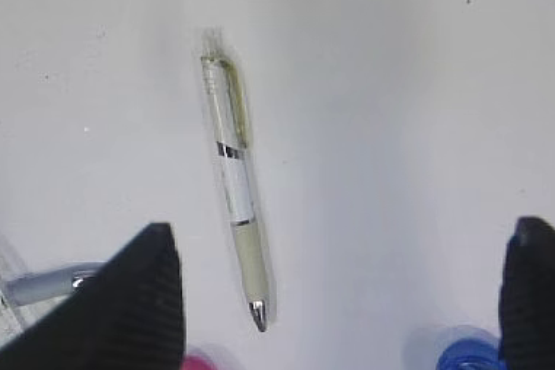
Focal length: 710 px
The white pen near (226, 99) is located twenty-four centimetres from the end effector's fingertips.
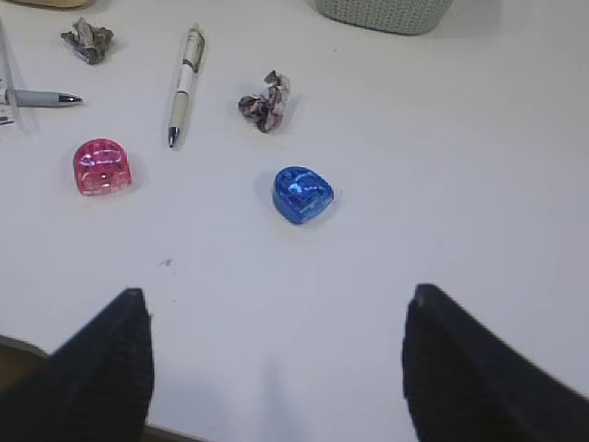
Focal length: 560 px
The white pen near (196, 42) is located forty-one centimetres from the end effector's fingertips.
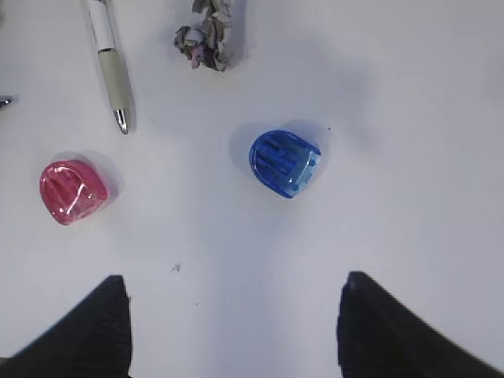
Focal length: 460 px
The small paper scrap near (201, 41) is located nineteen centimetres from the end effector's fingertips.
